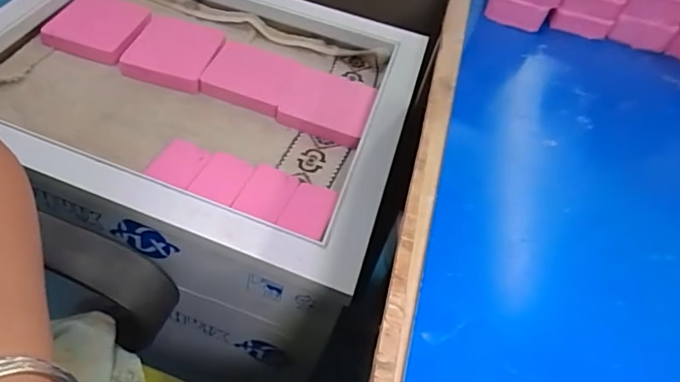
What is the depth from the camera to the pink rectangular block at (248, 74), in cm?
63.1
